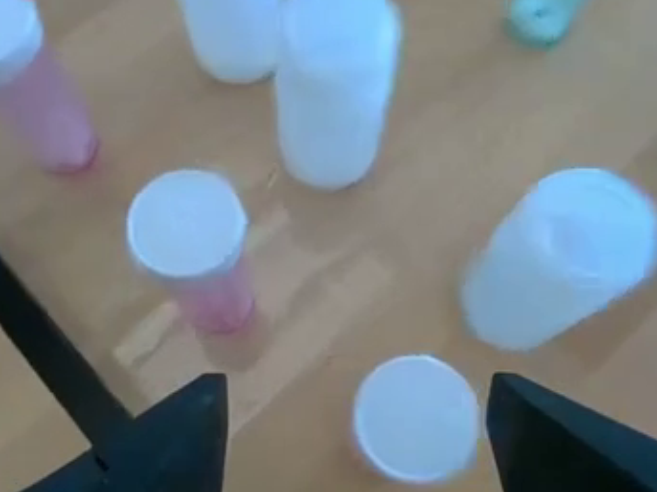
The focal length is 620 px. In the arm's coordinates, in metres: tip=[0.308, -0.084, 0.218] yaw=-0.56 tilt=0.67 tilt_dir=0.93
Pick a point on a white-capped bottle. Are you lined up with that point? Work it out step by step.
White-capped bottle: at (418, 418)
Going straight down, the gripper lands at: (316, 447)
Gap right in the picture ≈ 0.016 m
Gap up in the picture ≈ 0.001 m
Picture right, in the arm's axes = (cos(yaw), sin(yaw)) = (cos(-0.56), sin(-0.56)) = (0.847, -0.531)
Picture up, in the arm's axes = (-sin(yaw), cos(yaw)) = (0.531, 0.847)
Move = gap right × picture right + gap up × picture up = 0.016 × (0.847, -0.531) + 0.001 × (0.531, 0.847) = (0.014, -0.008) m
Goal = tip + move = (0.308, -0.084) + (0.014, -0.008) = (0.322, -0.092) m
Distance to move = √(0.014² + (-0.008)²) = 0.016 m
Lined up (within 0.02 m)? 0.016 < 0.02, so yes
